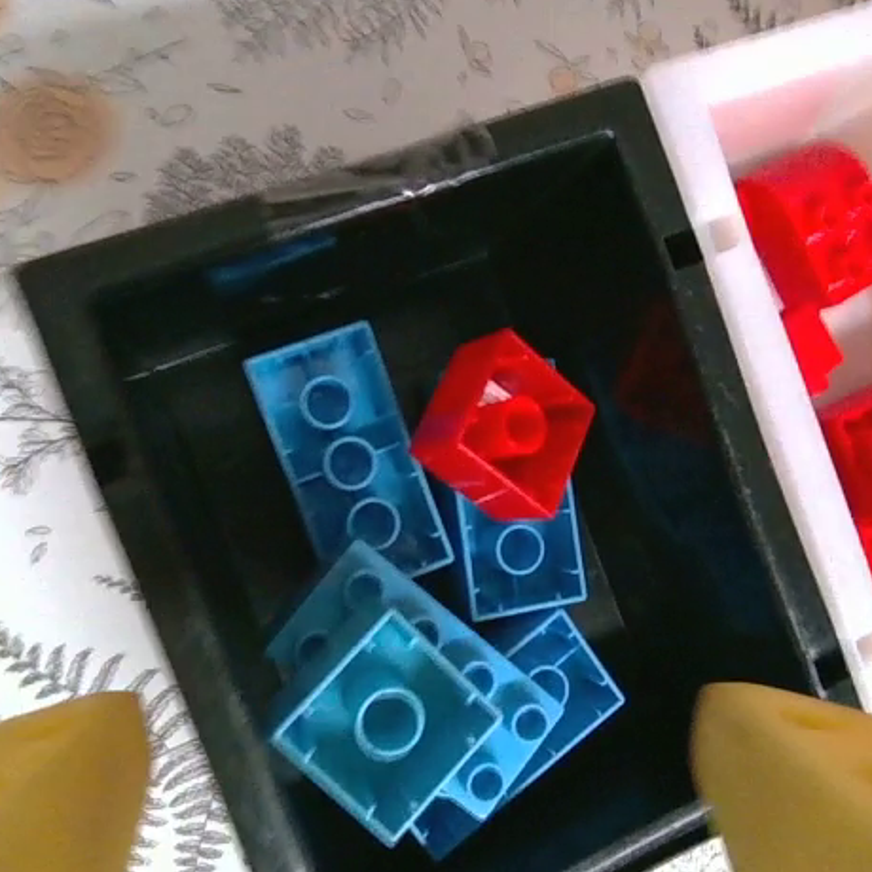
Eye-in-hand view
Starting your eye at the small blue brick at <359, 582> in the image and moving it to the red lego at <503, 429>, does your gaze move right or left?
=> right
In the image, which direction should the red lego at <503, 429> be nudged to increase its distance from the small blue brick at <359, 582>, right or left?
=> right
